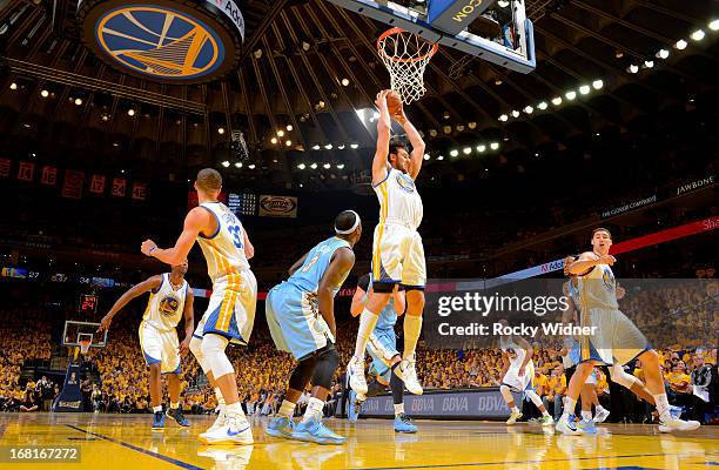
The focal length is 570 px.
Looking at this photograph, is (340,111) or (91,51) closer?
(91,51)

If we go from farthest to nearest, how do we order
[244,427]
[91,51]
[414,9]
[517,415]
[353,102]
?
[353,102]
[91,51]
[517,415]
[414,9]
[244,427]

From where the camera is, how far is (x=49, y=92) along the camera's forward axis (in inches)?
812

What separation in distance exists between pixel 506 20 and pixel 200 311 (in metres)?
27.6

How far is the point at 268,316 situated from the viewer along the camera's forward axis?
4598 mm

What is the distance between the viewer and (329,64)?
62.5ft

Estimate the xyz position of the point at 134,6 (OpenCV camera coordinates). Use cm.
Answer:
(-430, -436, 1086)

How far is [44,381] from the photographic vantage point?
2041 cm

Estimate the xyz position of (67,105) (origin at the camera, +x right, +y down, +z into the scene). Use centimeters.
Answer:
(-1142, -508, 2223)

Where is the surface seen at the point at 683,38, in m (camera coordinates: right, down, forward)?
(8.97, -5.45, 15.75)

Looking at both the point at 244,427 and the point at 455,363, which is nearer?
the point at 244,427

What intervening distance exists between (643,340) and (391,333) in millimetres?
2733

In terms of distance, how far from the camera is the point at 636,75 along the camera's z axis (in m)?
17.8

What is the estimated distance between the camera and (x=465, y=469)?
2.55 meters

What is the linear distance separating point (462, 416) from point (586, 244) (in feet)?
46.5

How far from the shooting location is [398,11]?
23.5ft

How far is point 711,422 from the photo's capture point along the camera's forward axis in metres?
9.96

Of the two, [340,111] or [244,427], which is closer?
[244,427]

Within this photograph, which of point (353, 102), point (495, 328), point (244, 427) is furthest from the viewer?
point (495, 328)

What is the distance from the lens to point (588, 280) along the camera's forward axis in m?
6.38

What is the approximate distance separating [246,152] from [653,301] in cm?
1600

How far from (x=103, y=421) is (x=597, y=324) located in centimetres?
712

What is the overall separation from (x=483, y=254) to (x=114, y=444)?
2529 centimetres
